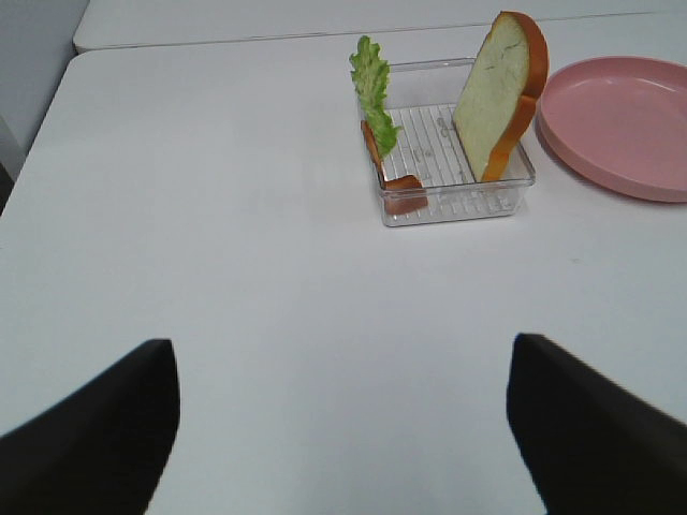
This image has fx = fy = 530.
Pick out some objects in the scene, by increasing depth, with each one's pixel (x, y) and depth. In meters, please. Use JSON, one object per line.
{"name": "bread slice", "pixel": [496, 105], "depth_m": 0.468}
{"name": "green lettuce leaf", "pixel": [369, 74], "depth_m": 0.493}
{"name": "pink plate", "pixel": [619, 122], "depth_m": 0.556}
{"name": "clear plastic tray", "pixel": [422, 97], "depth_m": 0.582}

